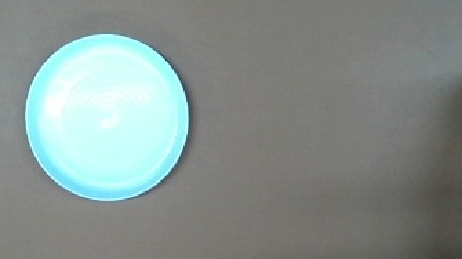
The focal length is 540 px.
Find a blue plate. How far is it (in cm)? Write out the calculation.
Position in the image: (105, 112)
Endpoints: (107, 35), (107, 200)
Apparent size = 200 - 35 = 165 px
Actual size ≈ 18.5 cm
Depth = focal length · actual size / apparent size = 540 · 18.5 / 165 = 60.5 cm
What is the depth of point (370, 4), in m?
0.587
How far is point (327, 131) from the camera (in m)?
0.609
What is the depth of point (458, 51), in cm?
59.0
